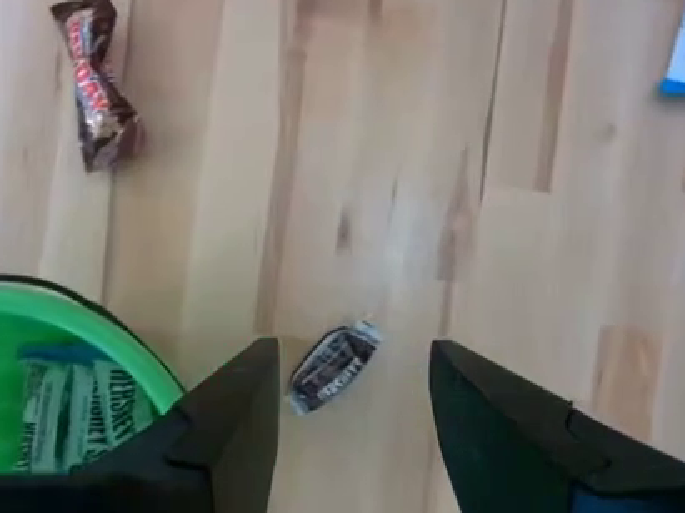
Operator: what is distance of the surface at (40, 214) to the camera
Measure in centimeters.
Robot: Looks like 31.2 cm.
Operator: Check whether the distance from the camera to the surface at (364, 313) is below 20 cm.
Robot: no
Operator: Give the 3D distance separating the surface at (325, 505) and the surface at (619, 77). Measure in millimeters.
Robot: About 329 mm apart.
